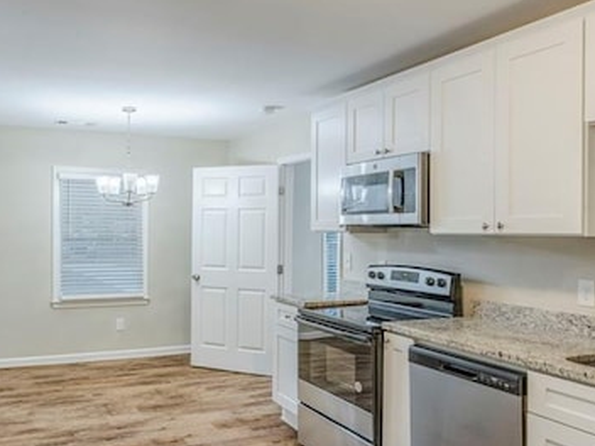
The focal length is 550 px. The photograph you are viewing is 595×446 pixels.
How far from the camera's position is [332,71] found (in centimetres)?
369

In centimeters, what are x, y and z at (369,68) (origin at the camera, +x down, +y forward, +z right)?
(-97, 363, 43)

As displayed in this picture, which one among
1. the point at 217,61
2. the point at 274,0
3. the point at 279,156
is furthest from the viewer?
the point at 279,156

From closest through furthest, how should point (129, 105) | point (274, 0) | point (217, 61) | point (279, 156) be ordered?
point (274, 0) < point (217, 61) < point (129, 105) < point (279, 156)

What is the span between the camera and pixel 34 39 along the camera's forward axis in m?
2.85

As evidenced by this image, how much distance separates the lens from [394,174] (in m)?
3.36

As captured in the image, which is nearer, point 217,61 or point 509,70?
point 509,70

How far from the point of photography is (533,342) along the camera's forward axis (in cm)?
265

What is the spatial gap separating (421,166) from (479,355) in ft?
3.71

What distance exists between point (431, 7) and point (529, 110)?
2.11 feet

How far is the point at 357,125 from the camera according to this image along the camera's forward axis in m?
3.76

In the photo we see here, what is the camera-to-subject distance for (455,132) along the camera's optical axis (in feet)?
10.1

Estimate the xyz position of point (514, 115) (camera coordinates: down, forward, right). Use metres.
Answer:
(-0.49, 2.77, 0.98)

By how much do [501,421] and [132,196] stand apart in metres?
4.52

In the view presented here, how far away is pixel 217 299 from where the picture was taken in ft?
18.5

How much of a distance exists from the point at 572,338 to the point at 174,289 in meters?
4.31

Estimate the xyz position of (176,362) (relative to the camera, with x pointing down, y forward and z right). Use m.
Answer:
(1.50, 5.80, -1.31)

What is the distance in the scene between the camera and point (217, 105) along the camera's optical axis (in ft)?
15.1

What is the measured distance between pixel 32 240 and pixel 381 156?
374 centimetres

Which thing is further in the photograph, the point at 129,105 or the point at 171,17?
the point at 129,105

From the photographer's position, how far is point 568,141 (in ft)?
8.42

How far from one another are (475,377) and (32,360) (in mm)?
4540
